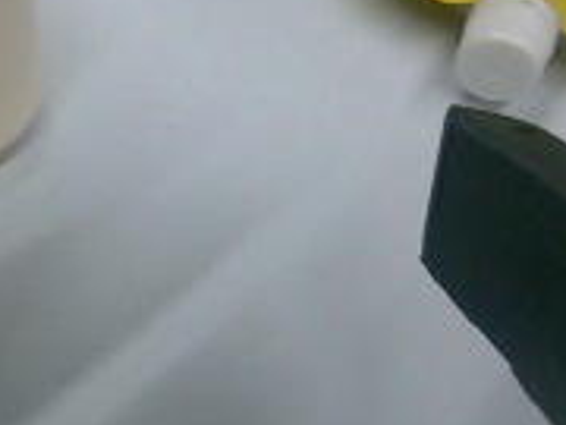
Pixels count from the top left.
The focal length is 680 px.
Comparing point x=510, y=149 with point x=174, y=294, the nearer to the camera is point x=510, y=149.
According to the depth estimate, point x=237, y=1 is 19.8 centimetres from the camera.
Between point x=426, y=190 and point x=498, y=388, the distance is 4.7 centimetres.
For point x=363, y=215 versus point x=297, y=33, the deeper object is point x=297, y=33.
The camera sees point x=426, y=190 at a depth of 16.4 centimetres.
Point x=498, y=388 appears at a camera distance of 13.8 centimetres.
